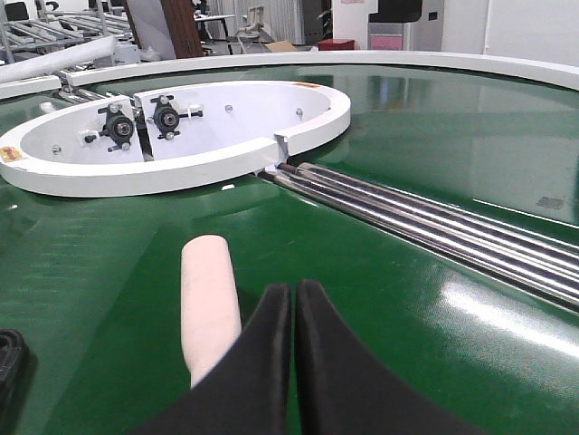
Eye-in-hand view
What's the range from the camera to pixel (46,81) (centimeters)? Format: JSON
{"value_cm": 138.9}

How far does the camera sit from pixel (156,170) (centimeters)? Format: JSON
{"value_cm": 58.9}

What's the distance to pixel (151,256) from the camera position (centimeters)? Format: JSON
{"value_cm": 46.4}

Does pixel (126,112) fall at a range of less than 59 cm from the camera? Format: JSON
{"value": false}

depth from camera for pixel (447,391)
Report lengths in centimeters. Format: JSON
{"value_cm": 29.0}

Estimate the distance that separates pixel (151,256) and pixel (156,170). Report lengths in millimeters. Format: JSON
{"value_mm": 162}

